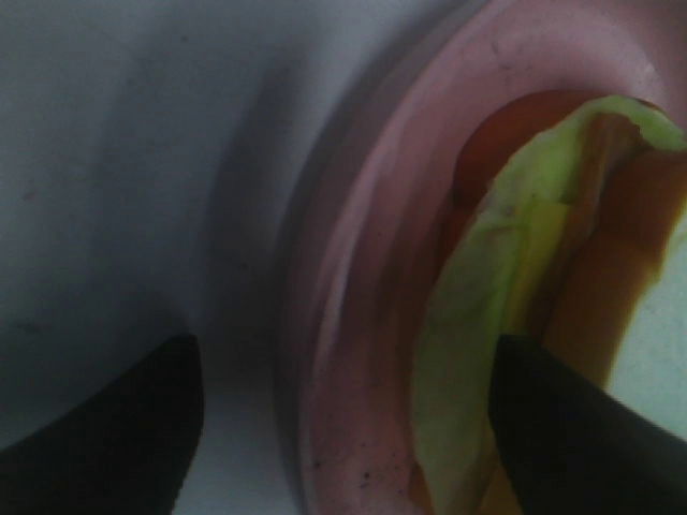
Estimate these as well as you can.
### How should I move — left/right, up/down — so the gripper aims at the round pink plate at (365,268)?
0.6 cm right, 1.3 cm up

### Operator check: the sandwich at (505,279) left or right of TCP?
right

### Which direction along the image's vertical axis must the gripper shift to point at the sandwich at (505,279)?
up

### Going 1 cm along the direction the fingers point: short of the sandwich at (505,279) still?
yes

### how far ahead along the gripper direction is the round pink plate at (365,268)
approx. 3.0 cm

